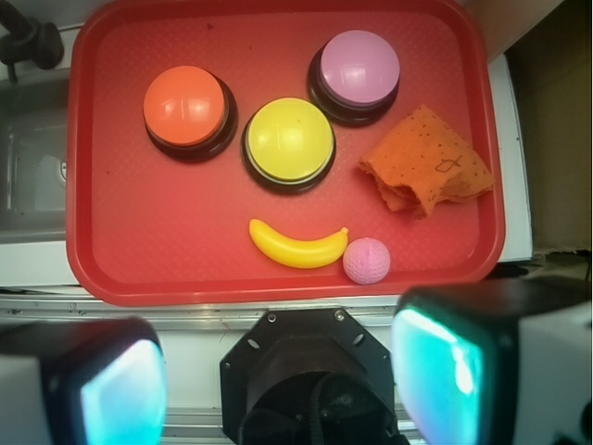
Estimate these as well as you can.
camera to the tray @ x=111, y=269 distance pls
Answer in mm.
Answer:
About 280 millimeters.
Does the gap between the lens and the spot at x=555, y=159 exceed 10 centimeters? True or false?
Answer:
True.
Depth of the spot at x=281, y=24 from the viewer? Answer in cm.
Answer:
It's 30.0 centimeters away.
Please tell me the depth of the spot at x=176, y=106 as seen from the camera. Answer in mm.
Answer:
Estimated at 253 millimeters.
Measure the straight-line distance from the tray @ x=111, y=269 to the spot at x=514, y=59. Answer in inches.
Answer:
That's roughly 18.7 inches.
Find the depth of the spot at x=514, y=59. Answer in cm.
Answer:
It's 30.9 centimeters away.
